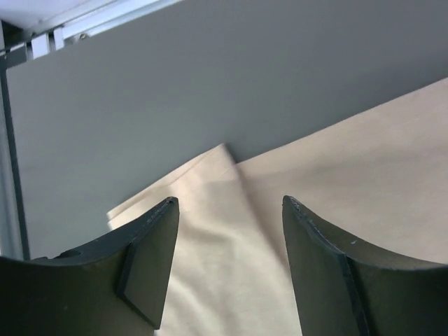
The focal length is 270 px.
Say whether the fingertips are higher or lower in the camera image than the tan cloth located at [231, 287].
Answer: Higher
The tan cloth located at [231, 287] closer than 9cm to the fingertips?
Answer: Yes
